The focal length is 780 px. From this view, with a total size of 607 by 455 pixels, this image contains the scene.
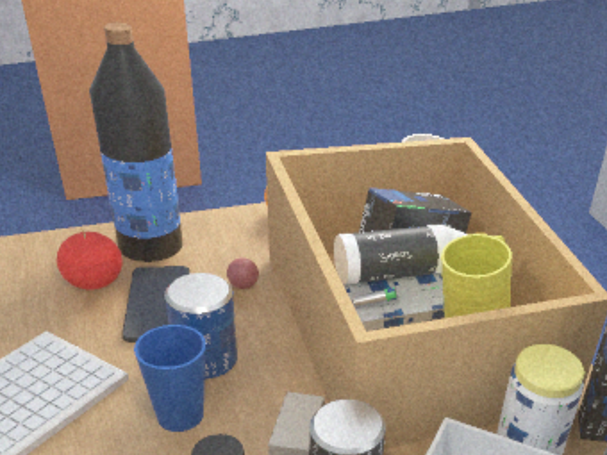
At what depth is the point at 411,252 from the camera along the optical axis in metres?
0.927

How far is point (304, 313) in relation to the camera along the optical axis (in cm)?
98.9

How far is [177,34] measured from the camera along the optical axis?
7.708 feet

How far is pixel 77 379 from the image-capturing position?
940mm

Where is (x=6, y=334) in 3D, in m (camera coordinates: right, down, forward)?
(-0.355, 0.136, 1.033)

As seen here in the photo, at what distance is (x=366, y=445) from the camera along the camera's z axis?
2.380 feet

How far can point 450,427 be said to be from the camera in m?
0.828

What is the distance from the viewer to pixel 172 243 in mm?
1169

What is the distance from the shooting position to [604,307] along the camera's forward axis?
828mm

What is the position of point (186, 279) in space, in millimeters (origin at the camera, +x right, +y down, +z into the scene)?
(-131, 63, 947)

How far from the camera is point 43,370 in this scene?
0.954m
